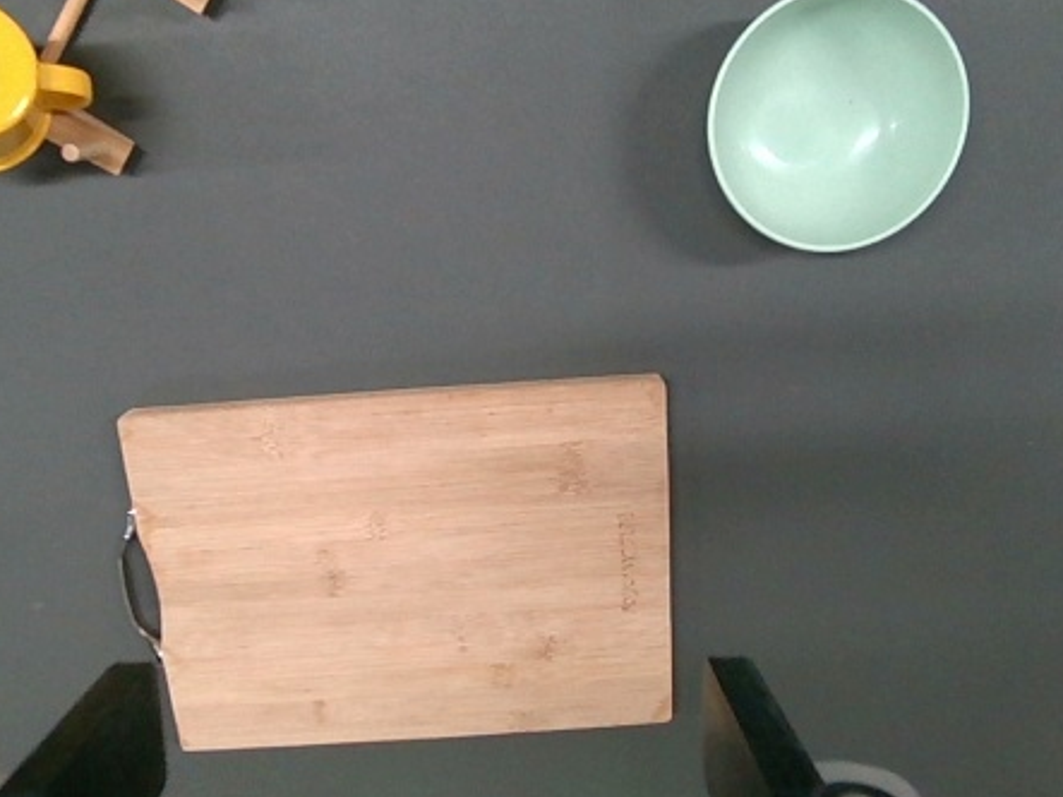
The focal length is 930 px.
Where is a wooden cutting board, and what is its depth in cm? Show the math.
Pixel: (404, 562)
Edge pixels: (156, 581), (669, 547)
Size in the image = √((669 - 156)² + (581 - 547)²) = 514 px
Actual size ≈ 32.4 cm
Distance = focal length × actual size / size in the image = 930 × 32.4 / 514 = 58.6 cm
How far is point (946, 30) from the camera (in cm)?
51.4
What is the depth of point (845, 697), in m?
0.624
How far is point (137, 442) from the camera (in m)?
0.564
